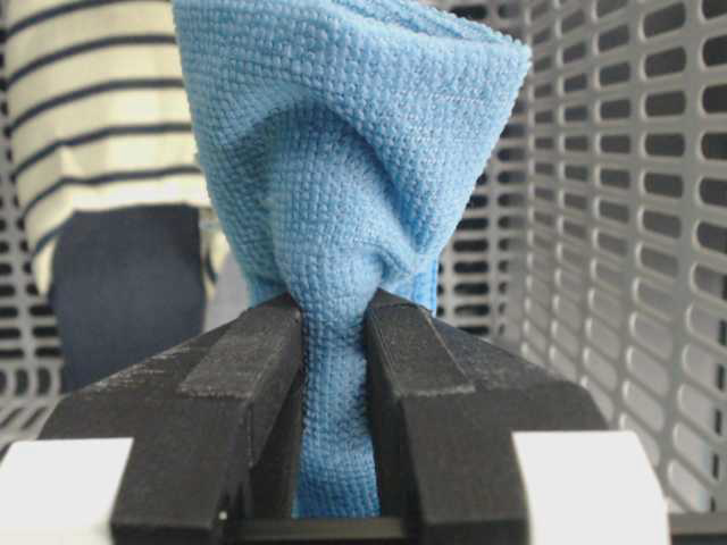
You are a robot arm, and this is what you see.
Question: Find the distance between the surface at (352, 220) and the camera. I need it in cm.
Answer: 13.1 cm

Question: Estimate the distance between the camera and the blue cloth @ (342, 170). I need it in cm. Answer 'none' if you can't see it.
Answer: 12.8 cm

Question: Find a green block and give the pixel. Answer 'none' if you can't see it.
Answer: none

